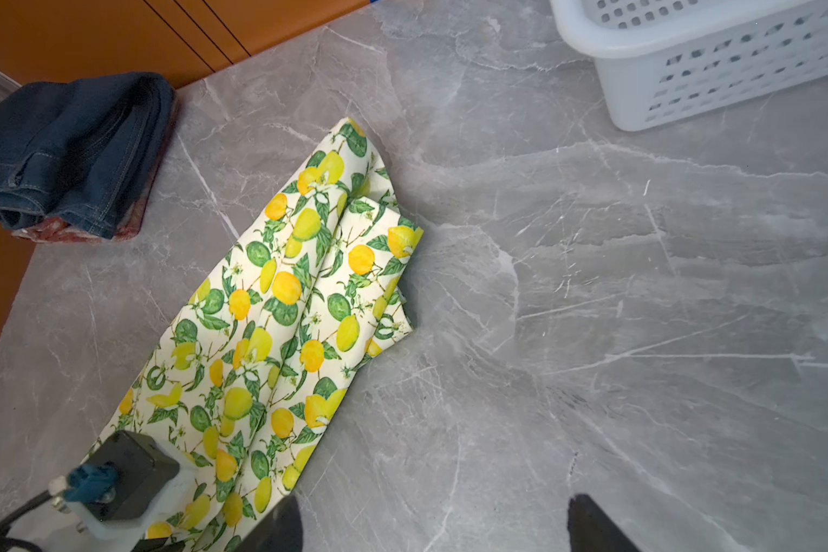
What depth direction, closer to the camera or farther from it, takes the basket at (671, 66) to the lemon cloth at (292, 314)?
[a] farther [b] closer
[a]
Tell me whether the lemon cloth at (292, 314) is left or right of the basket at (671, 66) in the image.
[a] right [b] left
[b]
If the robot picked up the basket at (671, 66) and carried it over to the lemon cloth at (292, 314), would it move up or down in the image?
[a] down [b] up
[a]
